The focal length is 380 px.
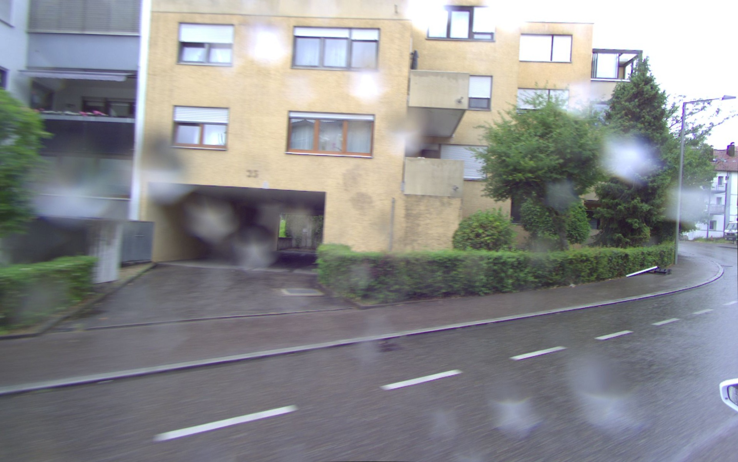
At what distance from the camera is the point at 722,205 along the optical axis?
4789 centimetres

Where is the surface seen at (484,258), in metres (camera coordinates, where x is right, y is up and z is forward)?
(2.75, -0.56, 9.20)

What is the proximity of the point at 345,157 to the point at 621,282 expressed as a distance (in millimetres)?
9544

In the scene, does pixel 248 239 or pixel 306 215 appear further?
pixel 306 215

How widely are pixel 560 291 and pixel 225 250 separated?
15.7 meters

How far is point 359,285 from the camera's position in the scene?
7.95 metres

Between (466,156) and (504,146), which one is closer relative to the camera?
(504,146)

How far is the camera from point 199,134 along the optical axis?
1300 centimetres

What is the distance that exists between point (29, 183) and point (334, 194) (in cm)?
774

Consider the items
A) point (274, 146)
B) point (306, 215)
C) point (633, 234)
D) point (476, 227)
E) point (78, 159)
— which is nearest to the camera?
point (476, 227)

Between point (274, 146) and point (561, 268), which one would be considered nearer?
point (561, 268)

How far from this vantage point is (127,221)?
37.4ft

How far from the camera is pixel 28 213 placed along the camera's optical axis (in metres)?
6.23

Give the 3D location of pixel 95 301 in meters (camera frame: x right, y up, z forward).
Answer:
(-5.15, -1.21, 7.04)

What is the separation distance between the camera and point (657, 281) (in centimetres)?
1244

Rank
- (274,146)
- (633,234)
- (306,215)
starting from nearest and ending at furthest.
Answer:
(274,146) < (633,234) < (306,215)

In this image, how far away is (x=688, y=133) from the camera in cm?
2589

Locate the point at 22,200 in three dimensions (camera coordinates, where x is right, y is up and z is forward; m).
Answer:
(-5.52, 0.51, 5.98)

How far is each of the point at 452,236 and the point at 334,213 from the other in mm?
3978

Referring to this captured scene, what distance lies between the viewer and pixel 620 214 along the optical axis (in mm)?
17209

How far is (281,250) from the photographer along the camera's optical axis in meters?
24.7

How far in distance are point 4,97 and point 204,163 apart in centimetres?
682

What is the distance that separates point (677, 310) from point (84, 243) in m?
12.3
